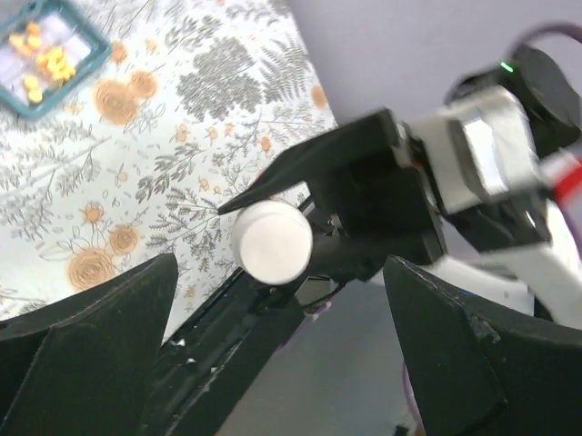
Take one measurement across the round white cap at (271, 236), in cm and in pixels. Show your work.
Physical size ≈ 5.0 cm
Opposite edges: (271, 201), (271, 284)
Size in the image = 284 − 201 = 83 px
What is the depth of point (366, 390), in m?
0.659
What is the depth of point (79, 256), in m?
0.326
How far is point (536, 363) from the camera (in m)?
0.061
